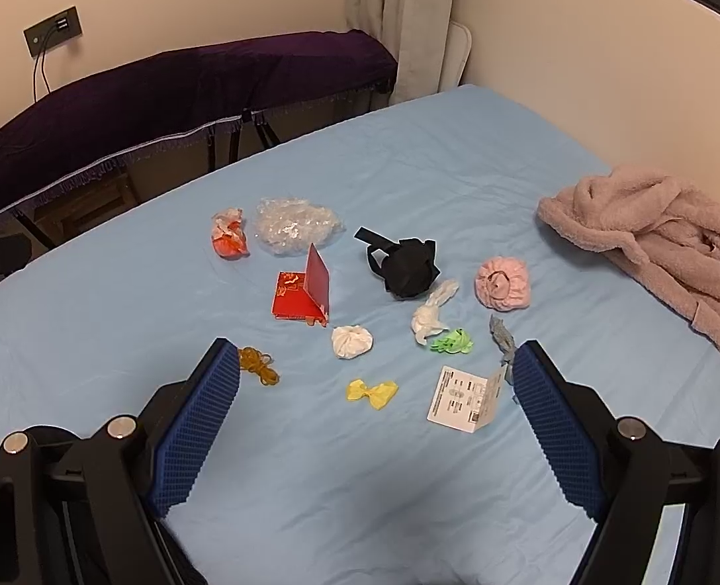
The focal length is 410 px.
Prompt: Camera distance of the spot at <470, 22>?
Response: About 37.9 inches.

Prompt: Of the spot at <514, 245> and the spot at <144, 67>, is the latter farther from the camera? (yes/no)
Response: Yes.

Prompt: How far into the scene is the spot at <498, 37>, counting from the camera?
Response: About 36.2 inches.

Prompt: Depth to the spot at <460, 210>, please.
Response: About 29.4 inches.

Prompt: What's the 3D distance the spot at <460, 210> to the spot at <144, 67>?
Response: About 33.9 inches.

